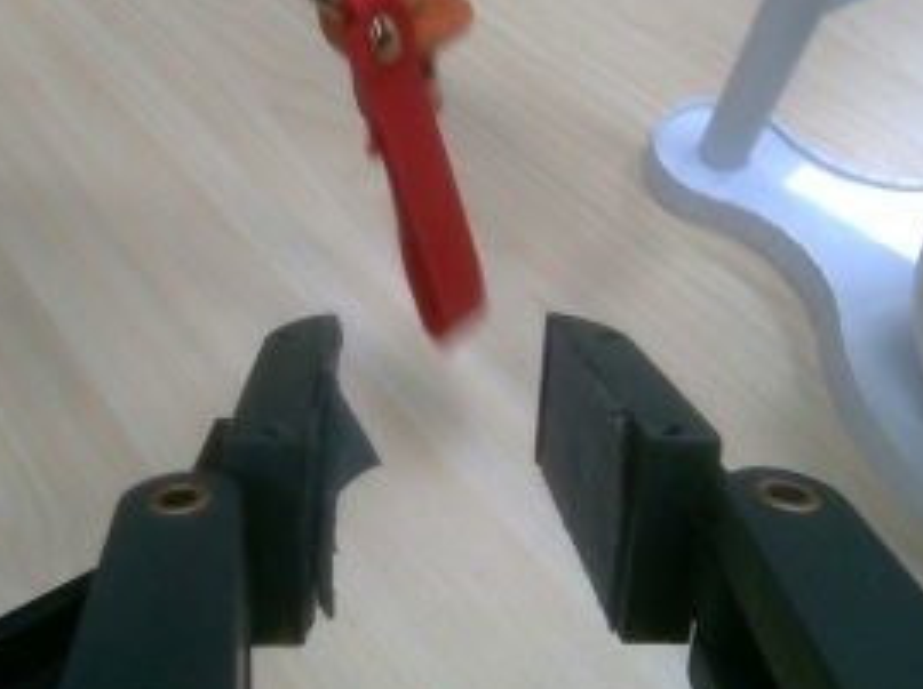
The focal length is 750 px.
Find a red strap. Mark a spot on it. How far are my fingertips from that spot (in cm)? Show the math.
Where the fingertips would meet: pixel (431, 369), depth: about 11.2 cm
Red strap: pixel (437, 245), depth: about 19.2 cm
Ahead = object depth - fingertip depth = 19.2 - 11.2 = 8.0 cm
Right of the fingertips: about 0.8 cm
Down from the fingertips: about -2.7 cm
Distance = sqrt(ahead^2 + right^2 + down^2) = sqrt(8.0^2 + 0.8^2 + (-2.7)^2) = 8.5 cm
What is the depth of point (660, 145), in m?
0.31
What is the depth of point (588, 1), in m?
0.38
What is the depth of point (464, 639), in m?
0.22
